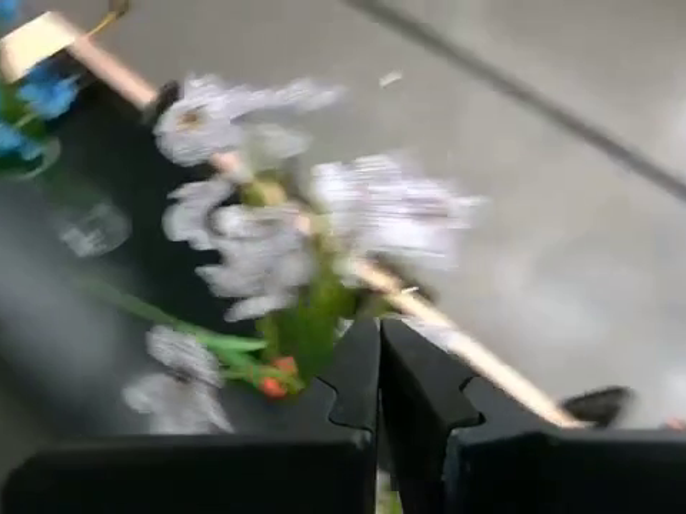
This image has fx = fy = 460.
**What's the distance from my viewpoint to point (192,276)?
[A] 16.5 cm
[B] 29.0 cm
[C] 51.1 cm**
[C]

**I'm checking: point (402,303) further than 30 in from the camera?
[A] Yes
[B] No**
[B]

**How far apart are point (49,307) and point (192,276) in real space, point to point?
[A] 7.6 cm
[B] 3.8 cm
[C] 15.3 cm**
[C]

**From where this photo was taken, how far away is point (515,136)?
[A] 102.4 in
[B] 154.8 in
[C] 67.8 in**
[C]

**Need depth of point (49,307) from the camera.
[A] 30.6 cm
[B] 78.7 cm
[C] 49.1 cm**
[C]

